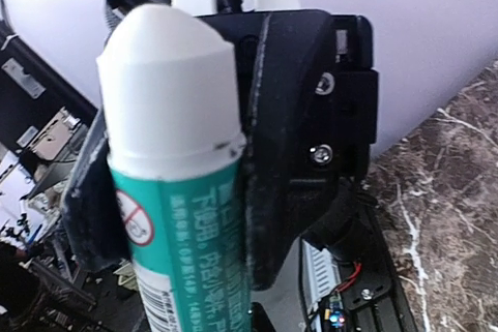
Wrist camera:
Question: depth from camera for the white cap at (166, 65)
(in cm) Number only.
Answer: 5.0

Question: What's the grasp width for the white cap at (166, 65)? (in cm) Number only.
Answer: 2.2

